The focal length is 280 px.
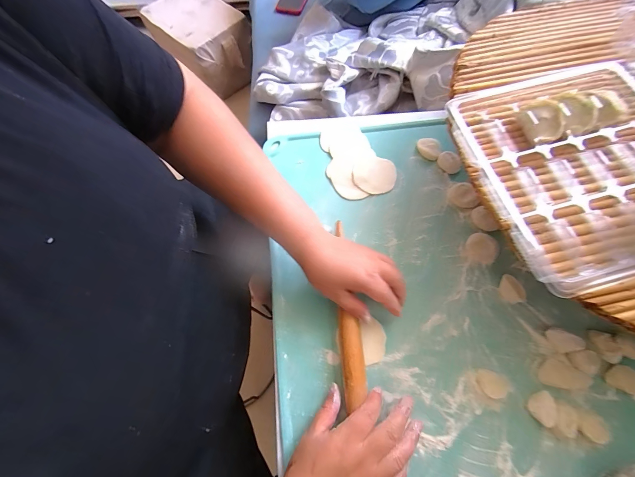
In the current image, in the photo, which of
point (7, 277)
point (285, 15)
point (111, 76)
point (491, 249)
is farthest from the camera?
point (285, 15)

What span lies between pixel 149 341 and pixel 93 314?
1.50 inches

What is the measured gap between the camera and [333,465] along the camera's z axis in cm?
25.6

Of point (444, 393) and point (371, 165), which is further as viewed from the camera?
point (371, 165)

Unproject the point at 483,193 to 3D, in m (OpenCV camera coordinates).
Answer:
(0.168, -0.046, 0.286)

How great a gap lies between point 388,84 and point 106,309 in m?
0.593

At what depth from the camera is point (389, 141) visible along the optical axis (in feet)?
1.488

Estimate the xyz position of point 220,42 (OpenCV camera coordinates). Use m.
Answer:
(-0.356, -0.717, 1.035)

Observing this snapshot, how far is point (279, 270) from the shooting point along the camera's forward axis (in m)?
0.371

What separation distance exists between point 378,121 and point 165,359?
0.439m

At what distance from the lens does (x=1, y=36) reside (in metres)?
0.148

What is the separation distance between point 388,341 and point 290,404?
5.30 inches

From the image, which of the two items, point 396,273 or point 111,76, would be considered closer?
point 111,76

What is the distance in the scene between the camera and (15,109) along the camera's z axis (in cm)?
14.6

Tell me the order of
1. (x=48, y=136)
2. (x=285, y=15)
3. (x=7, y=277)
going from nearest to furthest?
(x=7, y=277), (x=48, y=136), (x=285, y=15)

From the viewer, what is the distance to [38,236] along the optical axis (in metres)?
0.143

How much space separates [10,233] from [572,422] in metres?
0.486

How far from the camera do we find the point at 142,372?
17.5 cm

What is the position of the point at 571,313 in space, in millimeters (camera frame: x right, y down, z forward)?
(317, 94, 353)

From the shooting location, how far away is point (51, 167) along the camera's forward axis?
153 millimetres

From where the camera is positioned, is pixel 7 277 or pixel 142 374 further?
pixel 142 374

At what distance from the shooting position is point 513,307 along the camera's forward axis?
1.167 feet
